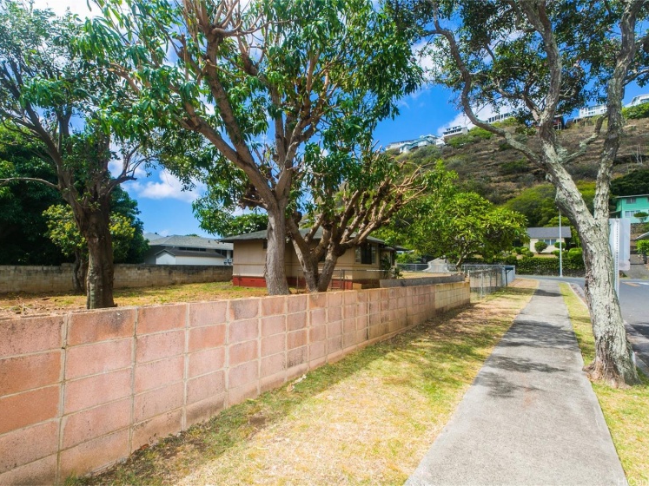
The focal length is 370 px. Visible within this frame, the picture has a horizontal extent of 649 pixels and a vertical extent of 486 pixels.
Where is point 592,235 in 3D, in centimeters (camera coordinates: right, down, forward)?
(389, -11, 534)

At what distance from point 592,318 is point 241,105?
649cm

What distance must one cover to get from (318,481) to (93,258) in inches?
395

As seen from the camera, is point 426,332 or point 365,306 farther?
point 426,332

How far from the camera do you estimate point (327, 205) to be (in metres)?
8.59

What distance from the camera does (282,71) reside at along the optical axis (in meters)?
6.49

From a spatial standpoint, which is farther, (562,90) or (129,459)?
(562,90)

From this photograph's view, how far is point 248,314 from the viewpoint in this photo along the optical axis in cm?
397

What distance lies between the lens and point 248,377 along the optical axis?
3970 millimetres

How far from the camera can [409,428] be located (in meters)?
3.50

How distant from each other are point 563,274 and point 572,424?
153 feet

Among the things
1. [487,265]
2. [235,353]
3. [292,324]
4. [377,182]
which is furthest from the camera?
[487,265]

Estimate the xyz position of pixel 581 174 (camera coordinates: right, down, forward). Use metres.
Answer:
(48.62, -13.05, 69.51)

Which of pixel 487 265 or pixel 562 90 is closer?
pixel 562 90

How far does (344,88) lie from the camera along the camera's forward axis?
766 centimetres

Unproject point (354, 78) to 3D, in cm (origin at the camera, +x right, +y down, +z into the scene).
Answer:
(60, -323, 722)

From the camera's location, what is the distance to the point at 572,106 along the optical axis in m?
9.10

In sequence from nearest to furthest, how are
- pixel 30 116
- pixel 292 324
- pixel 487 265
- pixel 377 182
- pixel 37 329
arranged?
pixel 37 329, pixel 292 324, pixel 377 182, pixel 30 116, pixel 487 265

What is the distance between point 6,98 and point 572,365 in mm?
13668

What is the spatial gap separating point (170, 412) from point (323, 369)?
7.99 feet

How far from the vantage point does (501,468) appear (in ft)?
9.22

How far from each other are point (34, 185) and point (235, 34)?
17.4 metres

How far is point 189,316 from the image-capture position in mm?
3327
